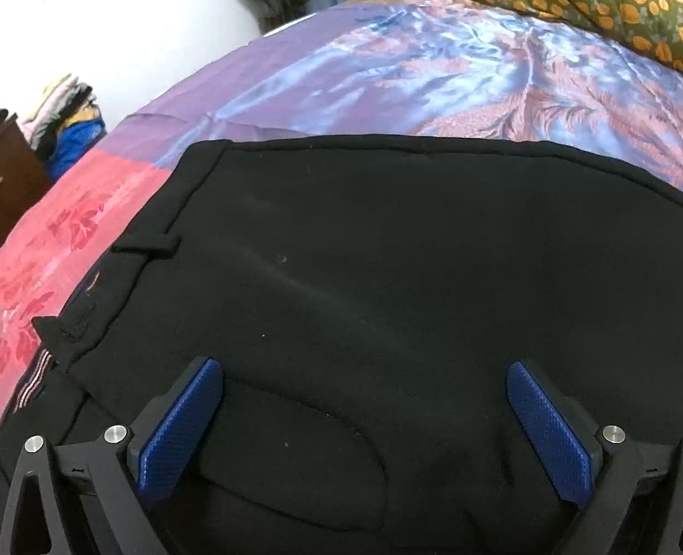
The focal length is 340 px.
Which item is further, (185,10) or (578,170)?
(185,10)

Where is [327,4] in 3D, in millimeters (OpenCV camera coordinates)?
(-134, -1885, 1791)

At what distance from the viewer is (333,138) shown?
0.650ft

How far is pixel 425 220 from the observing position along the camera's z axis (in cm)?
14.0

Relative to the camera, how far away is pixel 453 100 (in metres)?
0.232

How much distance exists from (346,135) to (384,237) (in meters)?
0.100

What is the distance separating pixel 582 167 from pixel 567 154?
0.013 metres

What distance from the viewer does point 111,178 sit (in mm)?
243

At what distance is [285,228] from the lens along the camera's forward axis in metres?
0.145

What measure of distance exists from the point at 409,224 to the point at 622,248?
0.103m

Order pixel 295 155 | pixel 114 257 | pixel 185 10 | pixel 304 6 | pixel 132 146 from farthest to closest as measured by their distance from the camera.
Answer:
pixel 304 6, pixel 185 10, pixel 132 146, pixel 295 155, pixel 114 257

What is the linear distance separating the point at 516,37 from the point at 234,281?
51.3 cm

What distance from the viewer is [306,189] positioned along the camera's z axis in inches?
6.48

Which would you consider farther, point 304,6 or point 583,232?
point 304,6

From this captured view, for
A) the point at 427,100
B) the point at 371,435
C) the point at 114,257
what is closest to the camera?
the point at 371,435

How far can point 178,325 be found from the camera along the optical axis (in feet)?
0.379

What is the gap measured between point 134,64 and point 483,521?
1.951 m

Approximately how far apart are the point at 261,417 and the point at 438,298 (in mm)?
71

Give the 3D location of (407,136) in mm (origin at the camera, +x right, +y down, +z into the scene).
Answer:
(39, -85, 189)

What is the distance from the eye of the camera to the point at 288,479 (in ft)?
0.261

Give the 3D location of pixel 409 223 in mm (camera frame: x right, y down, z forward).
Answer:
(29, -23, 140)

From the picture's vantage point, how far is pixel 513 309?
0.356ft

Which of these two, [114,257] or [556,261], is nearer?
[556,261]
